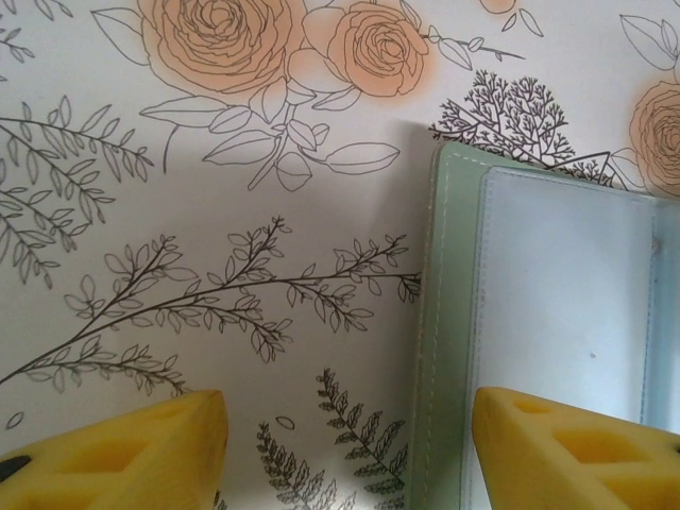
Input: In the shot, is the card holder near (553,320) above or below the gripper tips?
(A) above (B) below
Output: (A)
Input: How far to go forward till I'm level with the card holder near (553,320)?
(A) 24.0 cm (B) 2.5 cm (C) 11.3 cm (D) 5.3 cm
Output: (B)
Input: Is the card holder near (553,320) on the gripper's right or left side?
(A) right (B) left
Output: (A)
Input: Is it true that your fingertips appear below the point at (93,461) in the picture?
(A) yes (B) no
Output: (B)
